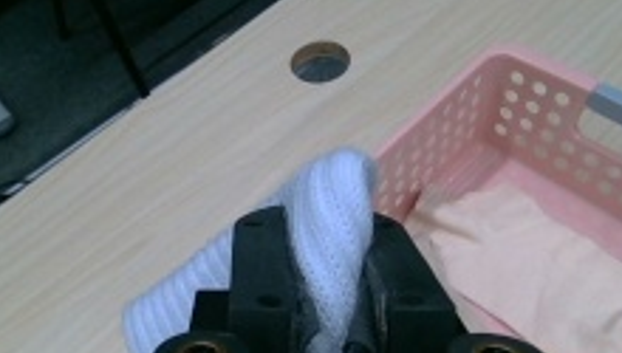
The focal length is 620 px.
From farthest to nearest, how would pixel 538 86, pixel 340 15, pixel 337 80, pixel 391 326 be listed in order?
pixel 340 15
pixel 337 80
pixel 538 86
pixel 391 326

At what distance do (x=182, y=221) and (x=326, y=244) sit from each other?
357 millimetres

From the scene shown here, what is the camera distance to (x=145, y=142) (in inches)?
19.38

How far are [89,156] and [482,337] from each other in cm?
46.0

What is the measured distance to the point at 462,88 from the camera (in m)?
0.40

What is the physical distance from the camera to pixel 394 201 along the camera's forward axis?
0.41 meters

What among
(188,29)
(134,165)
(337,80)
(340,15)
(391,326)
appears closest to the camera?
(391,326)

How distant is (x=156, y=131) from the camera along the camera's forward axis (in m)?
0.50

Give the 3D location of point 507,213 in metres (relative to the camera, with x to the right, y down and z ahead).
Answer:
(0.129, 0.025, 0.416)

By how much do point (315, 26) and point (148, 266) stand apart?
0.864 ft

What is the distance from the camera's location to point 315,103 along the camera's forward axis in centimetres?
50.1

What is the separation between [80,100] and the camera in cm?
144.6

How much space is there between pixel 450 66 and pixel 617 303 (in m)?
0.23

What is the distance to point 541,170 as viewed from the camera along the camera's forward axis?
432mm

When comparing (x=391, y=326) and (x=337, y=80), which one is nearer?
(x=391, y=326)

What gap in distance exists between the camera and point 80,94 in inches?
57.26

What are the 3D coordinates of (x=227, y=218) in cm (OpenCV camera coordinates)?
(-6.1, 3.1, 44.1)

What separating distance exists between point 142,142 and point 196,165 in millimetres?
55

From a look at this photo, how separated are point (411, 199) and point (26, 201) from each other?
0.965 feet

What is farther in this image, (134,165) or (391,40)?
(391,40)

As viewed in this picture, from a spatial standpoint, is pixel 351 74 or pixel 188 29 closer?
pixel 351 74

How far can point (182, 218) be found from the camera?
0.44m

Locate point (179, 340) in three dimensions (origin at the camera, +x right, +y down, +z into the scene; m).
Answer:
(-0.016, 0.020, 0.073)
